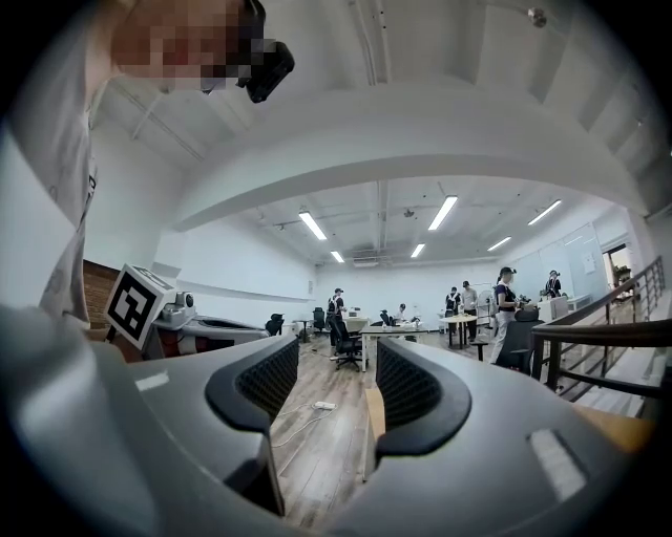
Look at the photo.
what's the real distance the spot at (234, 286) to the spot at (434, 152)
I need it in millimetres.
Approximately 3834 mm
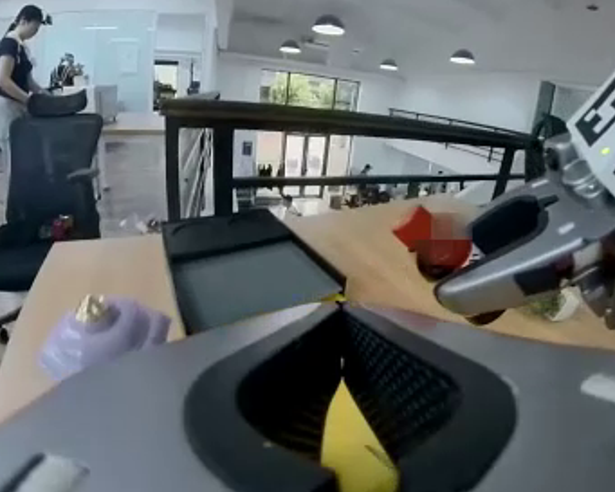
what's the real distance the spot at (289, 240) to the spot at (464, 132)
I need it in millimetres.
Approximately 1011 mm
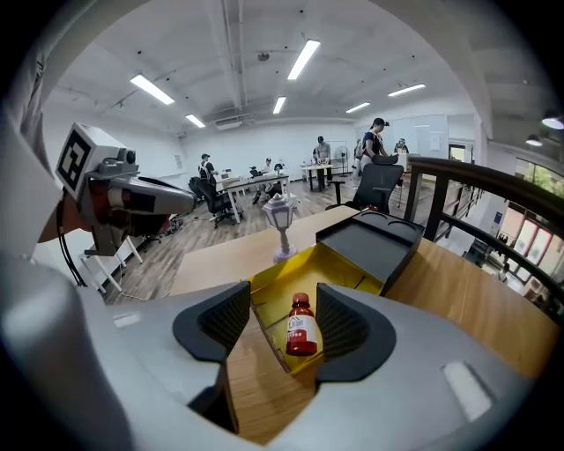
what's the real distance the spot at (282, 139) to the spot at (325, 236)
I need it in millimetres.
Approximately 6477 mm
